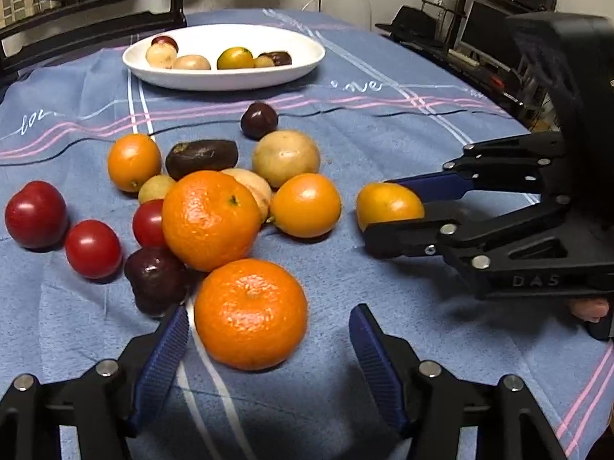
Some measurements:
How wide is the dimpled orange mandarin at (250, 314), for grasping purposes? About 4.3 centimeters.
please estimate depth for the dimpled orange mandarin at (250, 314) Approximately 10.4 centimeters.
